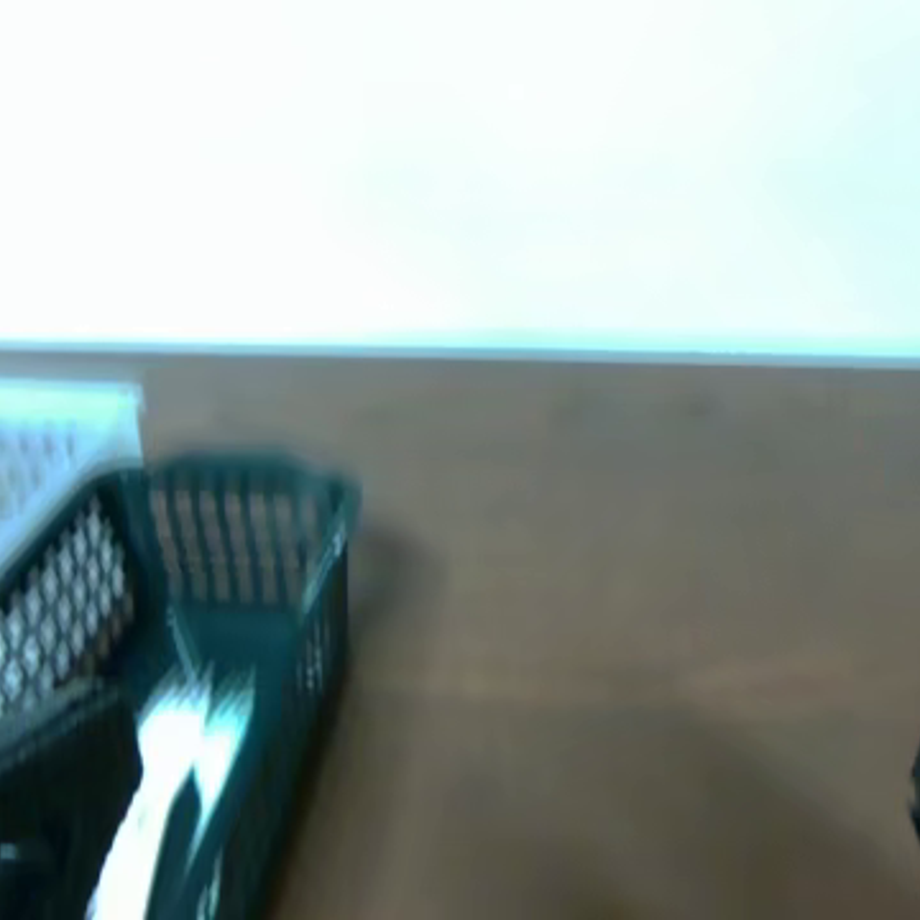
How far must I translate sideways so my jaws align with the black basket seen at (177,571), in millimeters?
left: 167 mm

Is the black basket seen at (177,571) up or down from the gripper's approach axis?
down

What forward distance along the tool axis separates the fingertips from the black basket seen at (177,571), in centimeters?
26.9 cm

